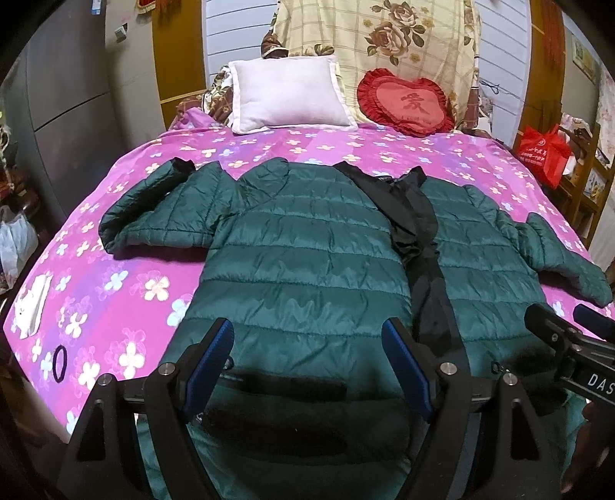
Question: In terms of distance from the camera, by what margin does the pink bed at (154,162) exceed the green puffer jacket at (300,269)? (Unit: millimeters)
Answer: Close to 268 mm.

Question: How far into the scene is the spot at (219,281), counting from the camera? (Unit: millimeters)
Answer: The spot at (219,281) sits about 216 mm away.

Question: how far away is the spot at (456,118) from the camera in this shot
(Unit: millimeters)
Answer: Somewhere near 764 mm.

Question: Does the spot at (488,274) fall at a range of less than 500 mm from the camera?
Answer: Yes

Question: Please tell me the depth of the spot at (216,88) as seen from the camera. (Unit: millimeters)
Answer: Around 742 mm.

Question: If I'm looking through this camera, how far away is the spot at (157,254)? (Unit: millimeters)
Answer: 279 mm from the camera.

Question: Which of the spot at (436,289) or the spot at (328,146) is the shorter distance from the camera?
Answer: The spot at (436,289) is nearer the lens.

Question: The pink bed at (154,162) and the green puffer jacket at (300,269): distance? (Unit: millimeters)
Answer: Just about 551 mm.

